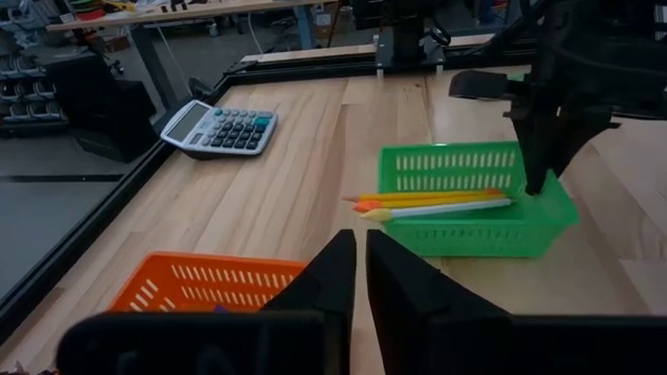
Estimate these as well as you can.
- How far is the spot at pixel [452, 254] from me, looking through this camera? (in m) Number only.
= 0.300
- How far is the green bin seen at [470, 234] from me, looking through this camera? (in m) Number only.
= 0.270
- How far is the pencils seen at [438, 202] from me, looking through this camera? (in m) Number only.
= 0.312
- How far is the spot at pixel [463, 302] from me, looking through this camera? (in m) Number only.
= 0.062
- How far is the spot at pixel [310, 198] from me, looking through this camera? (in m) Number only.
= 0.401
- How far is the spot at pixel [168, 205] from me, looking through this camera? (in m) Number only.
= 0.427
